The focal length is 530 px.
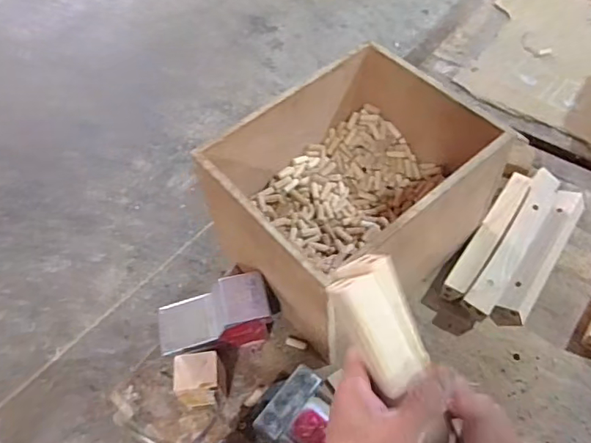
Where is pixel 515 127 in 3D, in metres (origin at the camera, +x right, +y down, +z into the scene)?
(0.407, -0.173, 0.983)

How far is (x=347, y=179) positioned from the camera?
833mm

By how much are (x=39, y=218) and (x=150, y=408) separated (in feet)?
4.801

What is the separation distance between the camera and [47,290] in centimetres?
178.2

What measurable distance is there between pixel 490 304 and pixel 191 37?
2281mm

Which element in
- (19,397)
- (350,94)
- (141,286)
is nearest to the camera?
(350,94)

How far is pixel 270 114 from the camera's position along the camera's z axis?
28.16 inches

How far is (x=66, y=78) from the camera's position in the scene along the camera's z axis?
2.449 meters

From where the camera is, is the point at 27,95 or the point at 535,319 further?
the point at 27,95

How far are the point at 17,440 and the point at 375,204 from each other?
4.306 feet

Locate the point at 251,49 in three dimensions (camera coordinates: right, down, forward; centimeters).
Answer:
(-19.3, -76.2, 235.3)

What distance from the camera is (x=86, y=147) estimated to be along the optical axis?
220.0 centimetres

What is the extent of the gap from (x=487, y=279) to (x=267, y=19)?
2.161 m

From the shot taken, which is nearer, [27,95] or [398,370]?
[398,370]

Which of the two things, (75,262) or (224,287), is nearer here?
(224,287)

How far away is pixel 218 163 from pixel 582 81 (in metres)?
0.752

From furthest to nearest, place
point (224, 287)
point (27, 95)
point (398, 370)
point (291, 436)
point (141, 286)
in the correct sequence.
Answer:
1. point (27, 95)
2. point (141, 286)
3. point (224, 287)
4. point (291, 436)
5. point (398, 370)

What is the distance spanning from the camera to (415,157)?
2.738 ft

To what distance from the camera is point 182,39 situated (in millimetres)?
2613

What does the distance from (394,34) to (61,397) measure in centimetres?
200.8

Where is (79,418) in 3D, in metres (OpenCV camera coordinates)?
(-0.641, 0.585, 1.577)

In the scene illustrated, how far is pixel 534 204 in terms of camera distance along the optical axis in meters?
0.829

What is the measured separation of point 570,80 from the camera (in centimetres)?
102.4
